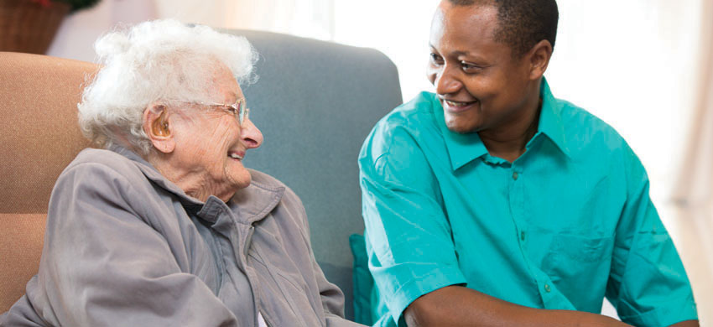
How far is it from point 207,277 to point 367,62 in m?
1.02

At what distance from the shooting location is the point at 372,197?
4.81ft

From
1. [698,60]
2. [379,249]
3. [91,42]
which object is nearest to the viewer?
[379,249]

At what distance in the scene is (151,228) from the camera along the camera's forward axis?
1062 millimetres

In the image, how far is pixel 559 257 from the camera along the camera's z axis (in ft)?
5.05

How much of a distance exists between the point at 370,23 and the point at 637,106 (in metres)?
1.34

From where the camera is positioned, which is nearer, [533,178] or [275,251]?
[275,251]

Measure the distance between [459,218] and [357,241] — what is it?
396 mm

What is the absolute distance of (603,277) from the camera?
1.59m

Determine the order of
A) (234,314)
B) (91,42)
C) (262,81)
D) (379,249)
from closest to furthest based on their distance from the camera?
(234,314)
(379,249)
(262,81)
(91,42)

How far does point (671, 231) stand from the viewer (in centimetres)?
319

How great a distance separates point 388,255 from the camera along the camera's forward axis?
138cm

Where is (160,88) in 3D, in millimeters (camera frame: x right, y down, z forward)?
(-351, -135, 1214)

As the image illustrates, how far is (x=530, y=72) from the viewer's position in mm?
1539

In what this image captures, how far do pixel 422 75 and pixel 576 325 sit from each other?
1691 millimetres

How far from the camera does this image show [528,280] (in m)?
1.50

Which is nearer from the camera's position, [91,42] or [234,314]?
[234,314]

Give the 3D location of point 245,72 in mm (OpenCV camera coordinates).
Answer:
(-231, -189, 1409)

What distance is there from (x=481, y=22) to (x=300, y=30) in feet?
4.28

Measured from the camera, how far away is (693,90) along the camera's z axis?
3170 millimetres

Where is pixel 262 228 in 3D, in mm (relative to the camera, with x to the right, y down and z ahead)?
(-181, 126, 1313)

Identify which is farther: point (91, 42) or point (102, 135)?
point (91, 42)

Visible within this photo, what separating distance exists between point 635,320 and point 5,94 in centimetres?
144
